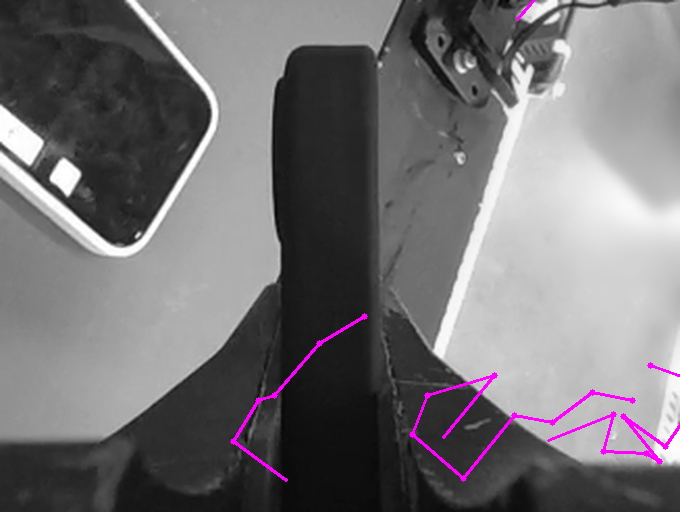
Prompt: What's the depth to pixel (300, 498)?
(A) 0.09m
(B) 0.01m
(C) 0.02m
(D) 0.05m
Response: (A)

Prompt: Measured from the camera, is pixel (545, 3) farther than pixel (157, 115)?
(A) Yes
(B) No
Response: (A)

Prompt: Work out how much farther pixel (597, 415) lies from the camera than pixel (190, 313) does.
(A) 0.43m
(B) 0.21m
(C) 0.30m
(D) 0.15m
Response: (C)

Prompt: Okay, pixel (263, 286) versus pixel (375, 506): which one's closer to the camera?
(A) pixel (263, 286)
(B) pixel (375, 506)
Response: (B)

